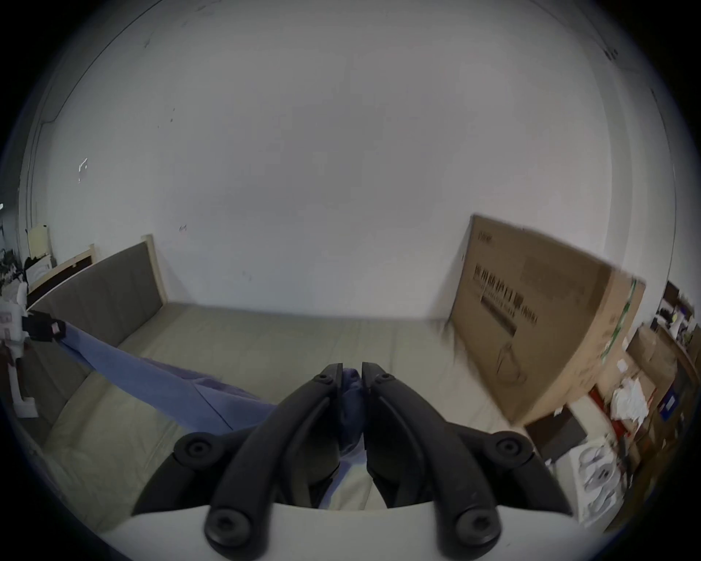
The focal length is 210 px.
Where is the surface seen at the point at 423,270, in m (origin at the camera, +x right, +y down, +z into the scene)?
(0.298, -0.042, 0.812)

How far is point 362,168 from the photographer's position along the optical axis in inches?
25.90

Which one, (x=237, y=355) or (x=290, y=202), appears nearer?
(x=237, y=355)

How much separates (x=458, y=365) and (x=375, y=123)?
893mm

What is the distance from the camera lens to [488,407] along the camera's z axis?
0.446 meters

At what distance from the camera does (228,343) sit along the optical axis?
2.139ft

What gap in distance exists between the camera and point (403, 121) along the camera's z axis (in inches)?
22.79

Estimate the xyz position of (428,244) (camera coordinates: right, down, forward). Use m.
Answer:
(0.308, -0.143, 0.768)

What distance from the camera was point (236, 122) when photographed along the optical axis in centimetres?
56.6

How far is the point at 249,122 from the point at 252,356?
85.4cm

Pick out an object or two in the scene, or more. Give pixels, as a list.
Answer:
- shirt (350, 410)
- large cardboard box (539, 314)

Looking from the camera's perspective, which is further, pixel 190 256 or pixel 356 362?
pixel 190 256

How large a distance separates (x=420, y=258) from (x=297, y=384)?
634 mm

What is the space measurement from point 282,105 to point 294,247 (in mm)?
562

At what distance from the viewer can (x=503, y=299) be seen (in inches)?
20.96

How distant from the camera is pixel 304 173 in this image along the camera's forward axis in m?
0.665

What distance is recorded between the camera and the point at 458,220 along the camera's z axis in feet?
2.375
